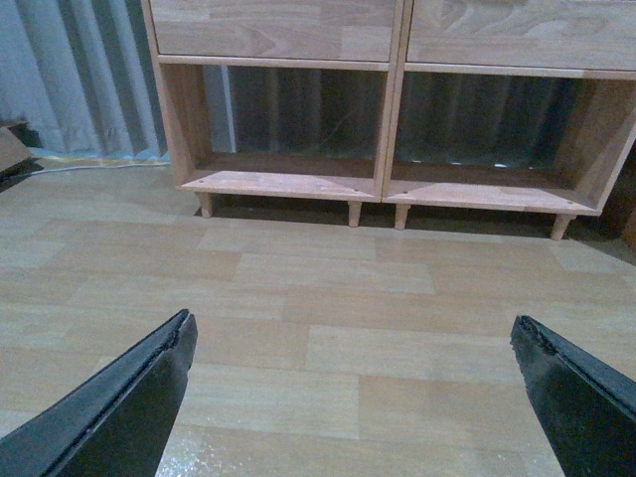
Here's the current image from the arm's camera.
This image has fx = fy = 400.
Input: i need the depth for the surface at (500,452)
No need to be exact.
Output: 60 centimetres
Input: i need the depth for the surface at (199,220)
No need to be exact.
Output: 117 centimetres
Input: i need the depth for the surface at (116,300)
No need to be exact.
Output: 86 centimetres
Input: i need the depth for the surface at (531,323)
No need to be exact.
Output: 9 centimetres
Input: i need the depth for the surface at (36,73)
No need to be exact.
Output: 140 centimetres
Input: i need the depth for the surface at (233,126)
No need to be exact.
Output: 139 centimetres
